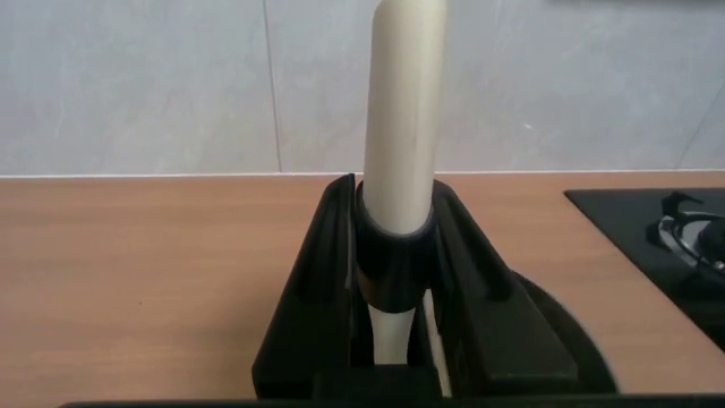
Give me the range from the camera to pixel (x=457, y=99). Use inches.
25.6
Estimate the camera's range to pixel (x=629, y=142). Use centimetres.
73.3
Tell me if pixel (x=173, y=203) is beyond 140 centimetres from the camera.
no
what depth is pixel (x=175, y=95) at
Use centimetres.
61.3
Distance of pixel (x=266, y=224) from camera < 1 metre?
yes
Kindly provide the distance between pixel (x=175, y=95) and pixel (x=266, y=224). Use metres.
0.284
